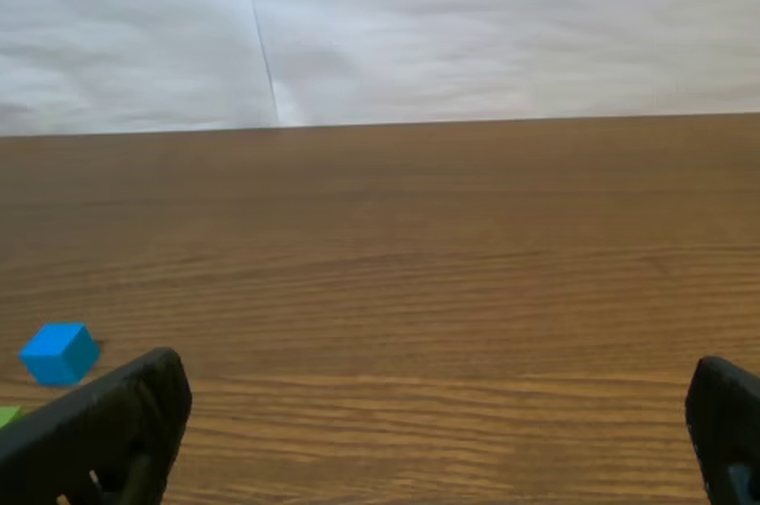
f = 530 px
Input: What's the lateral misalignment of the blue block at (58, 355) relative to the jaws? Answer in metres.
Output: left 0.226
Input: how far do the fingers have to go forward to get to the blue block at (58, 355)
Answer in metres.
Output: 0.157
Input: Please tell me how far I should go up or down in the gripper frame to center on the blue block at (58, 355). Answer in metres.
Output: down 0.142
